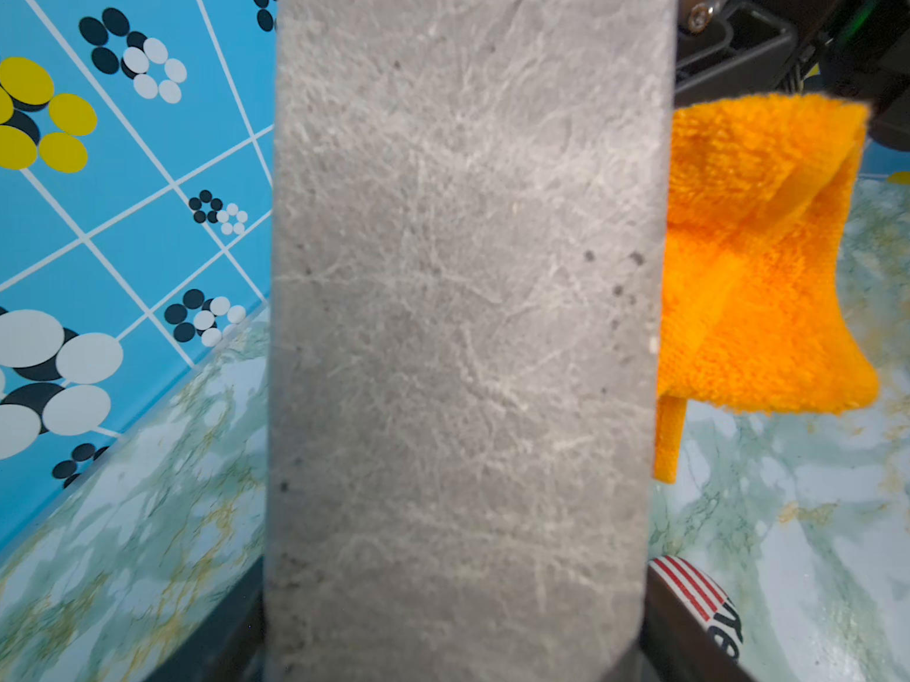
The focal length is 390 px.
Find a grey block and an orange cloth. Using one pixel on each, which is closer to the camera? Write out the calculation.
Grey block: at (472, 125), depth ≈ 5.9 cm
Orange cloth: at (761, 349), depth ≈ 9.1 cm
Depths: 5.9 < 9.1
Closer: grey block
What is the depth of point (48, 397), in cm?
42.5
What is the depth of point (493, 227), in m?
0.059
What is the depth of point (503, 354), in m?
0.060
